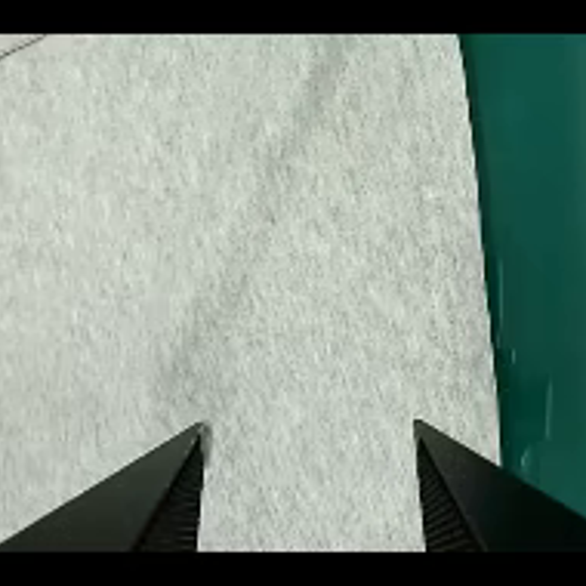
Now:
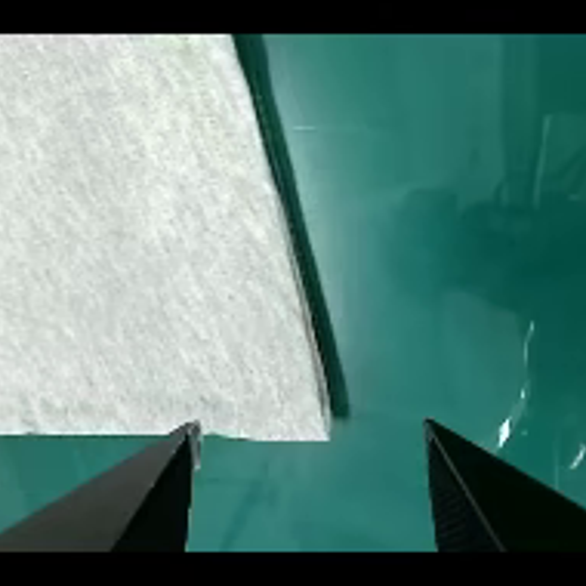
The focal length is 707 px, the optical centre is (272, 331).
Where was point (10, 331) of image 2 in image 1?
hidden
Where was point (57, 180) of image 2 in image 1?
[218, 364]
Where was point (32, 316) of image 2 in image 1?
hidden
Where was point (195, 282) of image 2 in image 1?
[329, 465]
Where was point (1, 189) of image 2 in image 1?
[161, 364]
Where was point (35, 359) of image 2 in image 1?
hidden
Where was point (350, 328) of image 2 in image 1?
hidden
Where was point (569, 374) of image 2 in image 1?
out of view
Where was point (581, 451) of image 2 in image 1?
out of view
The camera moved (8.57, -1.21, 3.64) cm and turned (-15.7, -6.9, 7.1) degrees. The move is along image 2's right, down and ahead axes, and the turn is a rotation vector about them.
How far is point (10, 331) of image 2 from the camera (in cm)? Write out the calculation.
In image 1: hidden, so can't triangulate
Estimated depth ≈ 28.2 cm
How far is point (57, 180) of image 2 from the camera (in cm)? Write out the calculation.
In image 1: (218, 364)
Lens distortion: small
With the camera's turn undone = (218, 364) rotated by (15.7, 6.9, -7.1) degrees = (296, 169)
Disparity in x = 296 - 57 = 239 px
Pixels from centre = 296 - 272 = 24 px
Depth = (focal length · move right - pixels from centre · move ahead) / disparity = (707 · 8.57 - 24 · 3.64) / 239 = (6058.99 - 87.36) / 239 = 5971.63 / 239 = 25.0 cm
